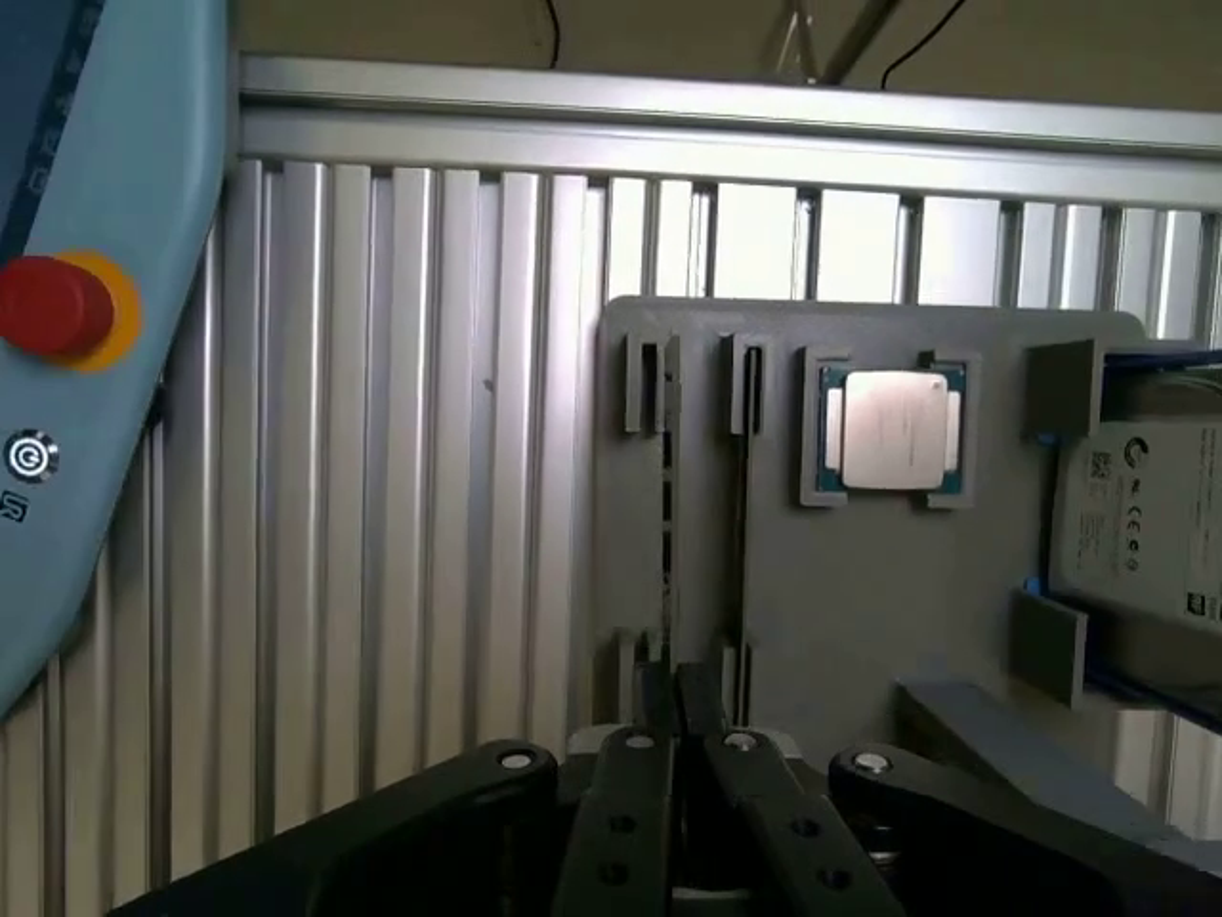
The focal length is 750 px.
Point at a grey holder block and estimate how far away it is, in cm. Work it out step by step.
Pixel: (1045, 629)
Opposite edges: (1045, 693), (1050, 601)
Apparent size = √((1050 − 1045)² + (693 − 601)²) = 92 px
Real size ≈ 3.3 cm
Distance = focal length × real size / apparent size = 750 × 3.3 / 92 = 26.9 cm
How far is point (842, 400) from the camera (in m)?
0.269
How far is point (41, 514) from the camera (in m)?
0.242
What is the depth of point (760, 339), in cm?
25.4
